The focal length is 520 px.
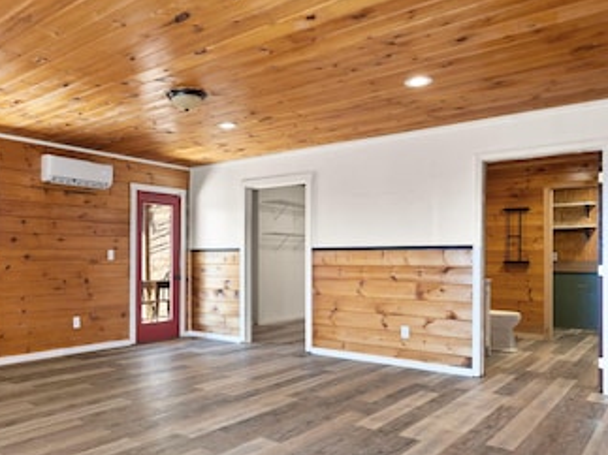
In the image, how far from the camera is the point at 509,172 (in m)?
8.23

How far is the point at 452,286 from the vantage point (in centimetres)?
521

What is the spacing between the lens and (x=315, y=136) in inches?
218

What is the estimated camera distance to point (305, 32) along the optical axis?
3005 mm

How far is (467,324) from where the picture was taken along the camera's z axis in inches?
202

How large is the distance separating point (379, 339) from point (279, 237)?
3.71m

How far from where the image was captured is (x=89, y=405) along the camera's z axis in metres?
3.58

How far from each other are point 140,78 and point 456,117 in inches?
112

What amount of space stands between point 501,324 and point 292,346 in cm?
245

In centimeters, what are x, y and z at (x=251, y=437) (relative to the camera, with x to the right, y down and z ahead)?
(-34, 128, 310)

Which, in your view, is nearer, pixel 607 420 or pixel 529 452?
pixel 529 452

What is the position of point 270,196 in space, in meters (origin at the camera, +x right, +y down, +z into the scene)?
(-0.63, -0.50, 8.78)

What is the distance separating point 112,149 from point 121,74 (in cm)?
267

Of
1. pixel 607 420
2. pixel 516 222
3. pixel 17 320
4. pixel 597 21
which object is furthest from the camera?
pixel 516 222

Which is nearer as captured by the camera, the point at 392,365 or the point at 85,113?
the point at 85,113

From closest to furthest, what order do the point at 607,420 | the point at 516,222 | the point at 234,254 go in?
1. the point at 607,420
2. the point at 234,254
3. the point at 516,222

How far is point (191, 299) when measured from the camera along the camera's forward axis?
7.09 m

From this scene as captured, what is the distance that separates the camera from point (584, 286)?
8603 millimetres

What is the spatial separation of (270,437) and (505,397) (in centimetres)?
214

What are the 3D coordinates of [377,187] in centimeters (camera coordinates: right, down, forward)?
(71, -41, 569)

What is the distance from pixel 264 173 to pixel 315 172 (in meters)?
0.75

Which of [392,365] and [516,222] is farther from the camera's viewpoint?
[516,222]

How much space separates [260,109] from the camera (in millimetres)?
4464
